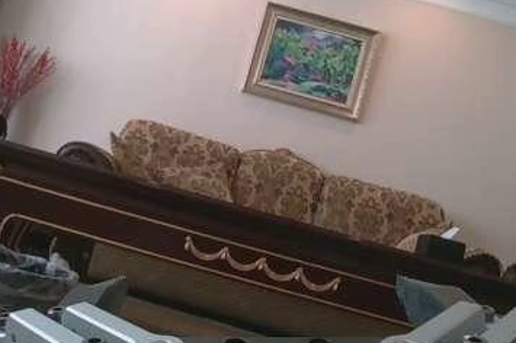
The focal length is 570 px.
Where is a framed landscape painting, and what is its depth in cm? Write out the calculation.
Location: (311, 60)
Endpoints: (256, 46), (367, 76)
Span in pixels = √((367 - 256)² + (76 - 46)²) = 115 px
Actual span ≈ 76.7 cm
Distance from the camera = focal length · actual span / span in pixels = 570 · 76.7 / 115 = 380.2 cm
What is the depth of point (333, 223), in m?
3.26
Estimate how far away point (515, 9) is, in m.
3.85
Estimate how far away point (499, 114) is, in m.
3.76
